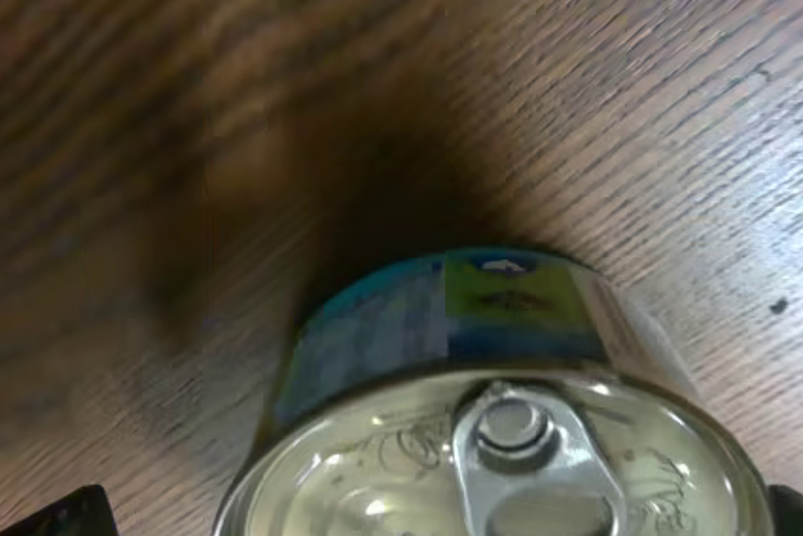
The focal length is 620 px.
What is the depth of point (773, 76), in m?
0.085
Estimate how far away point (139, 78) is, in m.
0.084
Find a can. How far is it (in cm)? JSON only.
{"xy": [497, 487], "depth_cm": 7.7}
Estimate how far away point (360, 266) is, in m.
0.098
